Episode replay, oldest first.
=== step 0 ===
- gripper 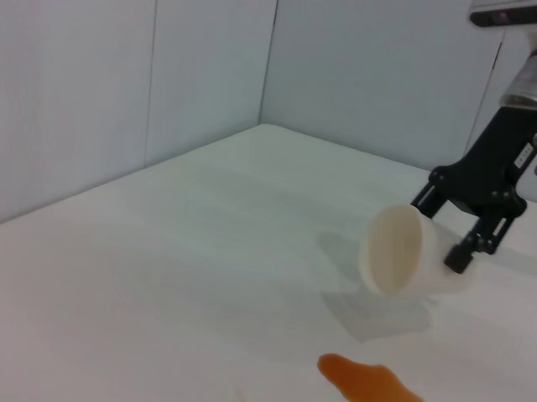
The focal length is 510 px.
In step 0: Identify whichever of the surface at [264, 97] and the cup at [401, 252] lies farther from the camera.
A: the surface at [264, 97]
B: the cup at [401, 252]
A

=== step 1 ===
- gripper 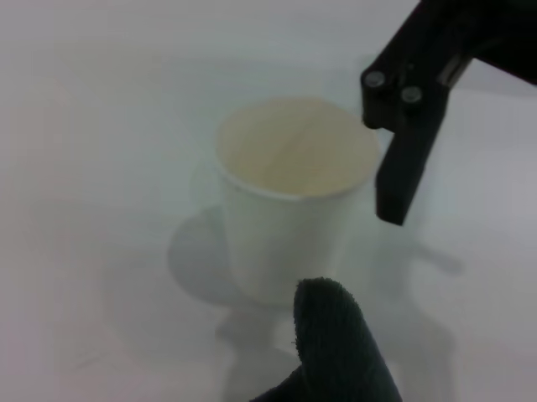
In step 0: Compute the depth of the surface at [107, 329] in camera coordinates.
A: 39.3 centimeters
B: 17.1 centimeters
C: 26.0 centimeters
A

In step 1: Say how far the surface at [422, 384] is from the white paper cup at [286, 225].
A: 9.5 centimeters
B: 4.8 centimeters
A

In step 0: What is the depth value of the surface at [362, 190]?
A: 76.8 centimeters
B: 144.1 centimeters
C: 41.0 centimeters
A

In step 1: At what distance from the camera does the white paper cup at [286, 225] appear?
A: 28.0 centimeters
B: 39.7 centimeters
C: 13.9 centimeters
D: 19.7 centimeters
D

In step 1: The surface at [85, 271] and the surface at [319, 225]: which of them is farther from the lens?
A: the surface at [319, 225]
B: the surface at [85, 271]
B

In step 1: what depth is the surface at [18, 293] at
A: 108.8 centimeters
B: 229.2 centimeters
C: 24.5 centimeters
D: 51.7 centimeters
C

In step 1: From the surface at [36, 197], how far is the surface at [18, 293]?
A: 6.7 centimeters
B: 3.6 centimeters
A

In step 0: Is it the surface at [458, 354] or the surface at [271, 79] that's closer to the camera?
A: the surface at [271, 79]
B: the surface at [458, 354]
B

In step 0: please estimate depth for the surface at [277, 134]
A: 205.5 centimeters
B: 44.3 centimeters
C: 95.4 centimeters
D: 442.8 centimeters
C

